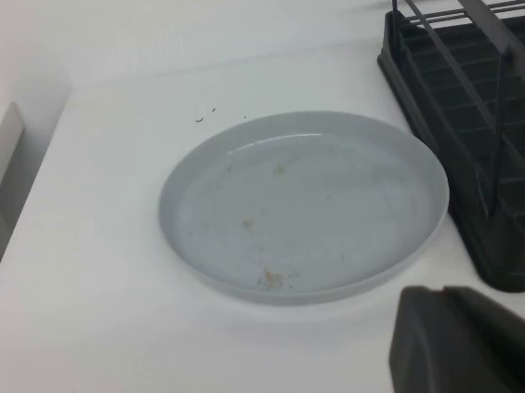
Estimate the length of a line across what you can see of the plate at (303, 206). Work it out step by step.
True size ≈ 19.3 cm
Edge pixels: (160, 217), (448, 198)
Size in pixels = √((448 − 160)² + (217 − 198)²) = 289 px
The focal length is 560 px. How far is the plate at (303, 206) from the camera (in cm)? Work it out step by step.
Depth = focal length × true size / size in pixels = 560 × 19.3 / 289 = 37.4 cm
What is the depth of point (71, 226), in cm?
42.2
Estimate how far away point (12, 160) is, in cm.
66.5
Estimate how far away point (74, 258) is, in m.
0.392
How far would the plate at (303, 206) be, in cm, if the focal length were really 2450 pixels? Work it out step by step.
Depth = focal length × true size / size in pixels = 2450 × 19.3 / 289 = 163.6 cm
